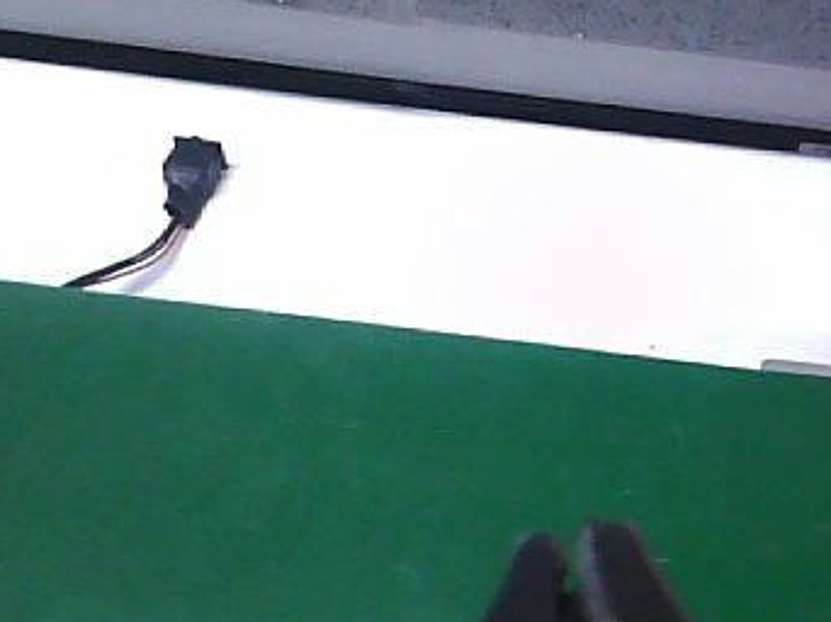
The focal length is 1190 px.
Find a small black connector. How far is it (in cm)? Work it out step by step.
Pixel: (195, 166)
Edges: (172, 215), (205, 142)
Span in the image = √((205 − 172)² + (215 − 142)²) = 80 px
Physical span ≈ 3.4 cm
Depth = focal length × physical span / span in the image = 1190 × 3.4 / 80 = 50.6 cm
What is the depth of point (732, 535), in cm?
33.5
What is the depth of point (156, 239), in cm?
48.4
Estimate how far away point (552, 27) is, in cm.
48.4
